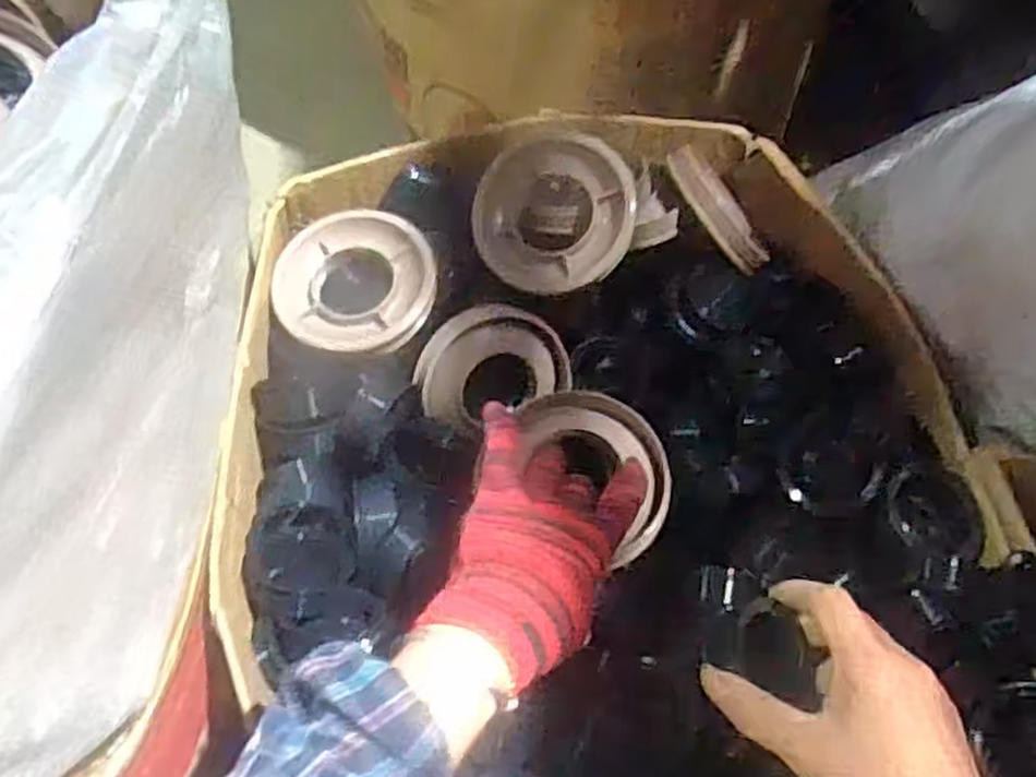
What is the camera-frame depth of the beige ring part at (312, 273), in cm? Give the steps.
Opposite edges: (271, 281), (437, 281)
Physical span across the view ≈ 13.1 cm
Span in pixels = 437 − 271 = 166 px
Focal length ≈ 860 px
Depth = focal length × physical span ÷ span in pixels = 860 × 13.1 ÷ 166 = 67.9 cm
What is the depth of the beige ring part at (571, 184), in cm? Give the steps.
Opposite edges: (470, 213), (636, 213)
Physical span across the view ≈ 12.7 cm
Span in pixels = 636 − 470 = 166 px
Depth = focal length × physical span ÷ span in pixels = 860 × 12.7 ÷ 166 = 65.8 cm
